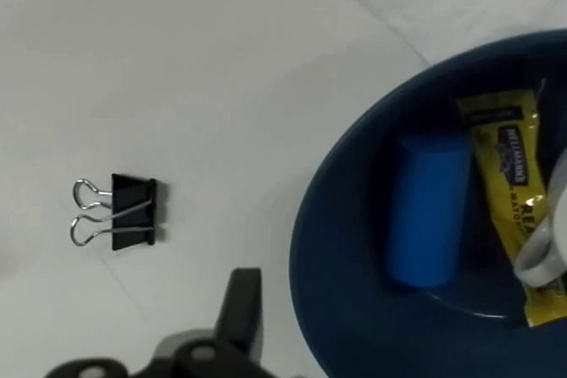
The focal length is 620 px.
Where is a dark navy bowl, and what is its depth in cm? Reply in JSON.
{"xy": [430, 353], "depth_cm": 26.2}
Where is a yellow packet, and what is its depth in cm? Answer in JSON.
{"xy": [501, 119], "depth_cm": 23.8}
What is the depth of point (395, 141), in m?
0.231
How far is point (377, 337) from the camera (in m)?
0.252
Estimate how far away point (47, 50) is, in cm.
25.6
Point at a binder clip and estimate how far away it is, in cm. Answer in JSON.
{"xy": [131, 205], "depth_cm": 28.0}
